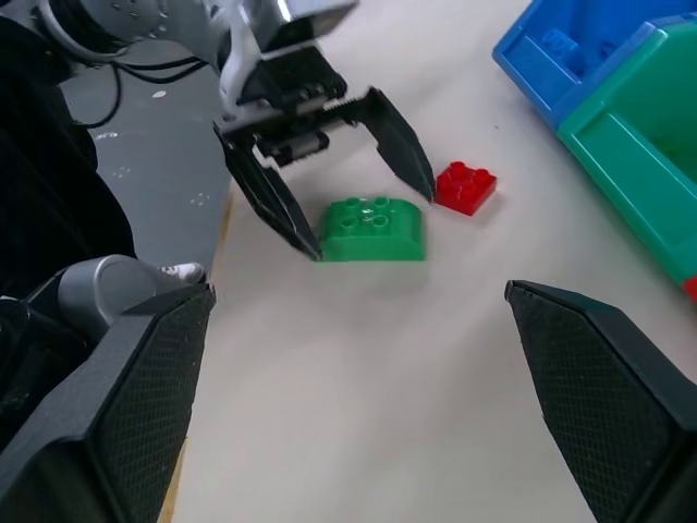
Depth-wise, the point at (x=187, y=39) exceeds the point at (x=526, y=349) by 6.0 inches.
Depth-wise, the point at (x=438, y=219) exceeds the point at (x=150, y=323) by 7.3 inches.
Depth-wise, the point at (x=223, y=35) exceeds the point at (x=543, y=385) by 5.3 inches.
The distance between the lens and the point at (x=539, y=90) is 10.4 inches.
